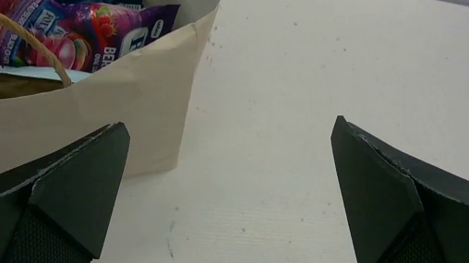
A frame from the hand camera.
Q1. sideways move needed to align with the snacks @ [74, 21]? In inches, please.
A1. 5.5in left.

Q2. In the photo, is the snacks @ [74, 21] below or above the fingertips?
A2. Above.

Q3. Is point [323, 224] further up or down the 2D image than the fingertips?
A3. Down.

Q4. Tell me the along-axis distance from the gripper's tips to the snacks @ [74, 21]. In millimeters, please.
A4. 172mm.

